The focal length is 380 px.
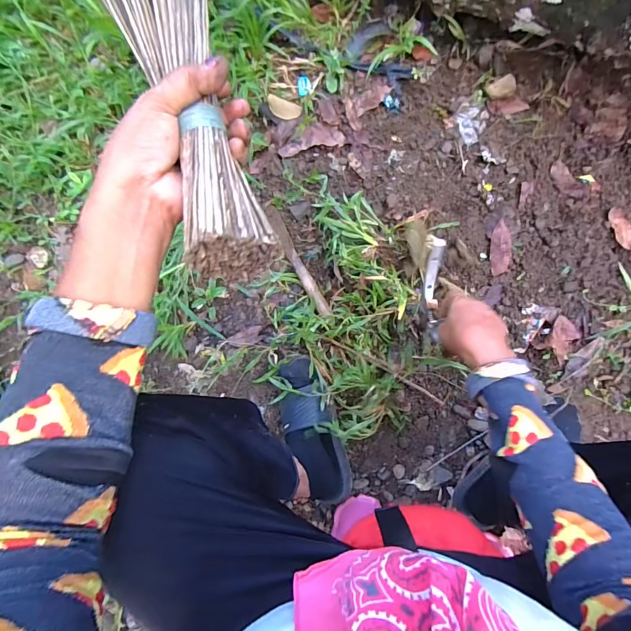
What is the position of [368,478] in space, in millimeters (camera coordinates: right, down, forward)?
(98, 298, 675)

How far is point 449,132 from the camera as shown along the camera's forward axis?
0.70 meters

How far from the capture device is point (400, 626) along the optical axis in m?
0.18

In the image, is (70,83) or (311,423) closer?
(311,423)

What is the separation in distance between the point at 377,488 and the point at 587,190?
0.65 metres

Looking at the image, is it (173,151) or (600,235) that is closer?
(173,151)

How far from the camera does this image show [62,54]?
833 millimetres

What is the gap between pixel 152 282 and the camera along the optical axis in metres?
0.28

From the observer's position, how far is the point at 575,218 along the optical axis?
652 mm

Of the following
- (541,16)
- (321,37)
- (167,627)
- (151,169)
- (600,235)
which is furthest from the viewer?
(321,37)

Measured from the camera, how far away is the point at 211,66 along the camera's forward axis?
26.7 cm

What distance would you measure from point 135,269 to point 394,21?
77.0 cm

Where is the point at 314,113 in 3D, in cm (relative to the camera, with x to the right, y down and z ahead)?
(0.0, -39.2, 74.4)

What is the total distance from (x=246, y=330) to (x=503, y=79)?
0.66 metres

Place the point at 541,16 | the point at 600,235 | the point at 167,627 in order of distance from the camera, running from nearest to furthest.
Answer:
the point at 167,627 → the point at 541,16 → the point at 600,235

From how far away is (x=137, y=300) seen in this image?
0.27 meters

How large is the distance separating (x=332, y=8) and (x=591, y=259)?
2.246 ft

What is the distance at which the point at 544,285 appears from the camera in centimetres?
64.9

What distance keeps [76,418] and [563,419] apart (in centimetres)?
66.8

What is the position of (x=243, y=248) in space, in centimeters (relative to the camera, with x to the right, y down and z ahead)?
(-4.7, -4.4, 25.3)

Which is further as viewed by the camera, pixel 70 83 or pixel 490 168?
pixel 70 83

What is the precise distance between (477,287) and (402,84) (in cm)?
42.0

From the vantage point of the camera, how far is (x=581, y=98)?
65.6 cm
